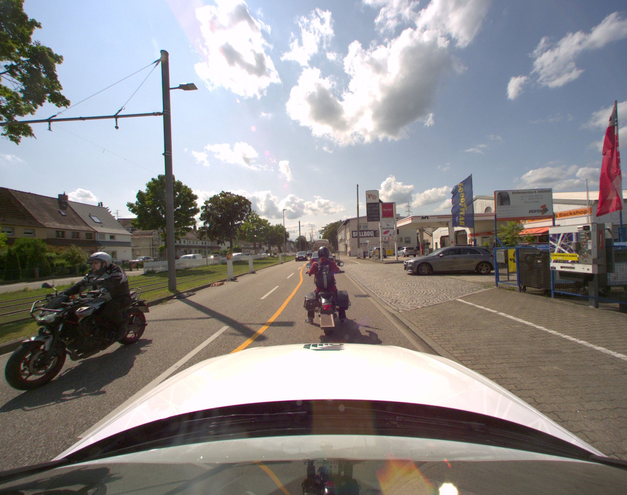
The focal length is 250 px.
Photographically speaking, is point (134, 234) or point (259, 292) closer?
point (259, 292)

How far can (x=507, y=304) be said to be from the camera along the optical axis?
570 cm

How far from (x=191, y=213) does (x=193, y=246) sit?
42.7 m

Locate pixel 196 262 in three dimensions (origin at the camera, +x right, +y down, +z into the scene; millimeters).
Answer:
(-13951, 1799, 29796)

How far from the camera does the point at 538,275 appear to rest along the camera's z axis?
6.49 metres

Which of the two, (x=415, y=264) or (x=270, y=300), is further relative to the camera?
(x=415, y=264)

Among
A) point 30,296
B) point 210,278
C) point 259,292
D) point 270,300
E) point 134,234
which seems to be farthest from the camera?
point 134,234

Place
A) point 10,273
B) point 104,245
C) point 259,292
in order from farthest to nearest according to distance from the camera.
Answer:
1. point 104,245
2. point 10,273
3. point 259,292

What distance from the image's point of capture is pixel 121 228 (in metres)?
43.9

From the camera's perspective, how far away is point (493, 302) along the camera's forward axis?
601 centimetres

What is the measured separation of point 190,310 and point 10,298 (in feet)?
32.9

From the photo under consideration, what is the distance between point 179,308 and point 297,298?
11.4 feet

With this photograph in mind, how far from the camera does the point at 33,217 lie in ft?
101

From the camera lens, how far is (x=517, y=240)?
51.2 feet

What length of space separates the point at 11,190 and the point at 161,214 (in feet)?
74.0

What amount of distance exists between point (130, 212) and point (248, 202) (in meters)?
21.6

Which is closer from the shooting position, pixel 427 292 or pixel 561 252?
pixel 561 252

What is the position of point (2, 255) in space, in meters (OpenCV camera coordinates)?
(-27.48, 0.67, 22.51)

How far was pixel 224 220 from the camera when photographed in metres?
40.1

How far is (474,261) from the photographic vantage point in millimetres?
11814

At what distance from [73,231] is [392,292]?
144 feet

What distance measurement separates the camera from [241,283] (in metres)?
12.9

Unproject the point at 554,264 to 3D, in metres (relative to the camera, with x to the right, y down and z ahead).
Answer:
(5.68, 0.40, 5.66)
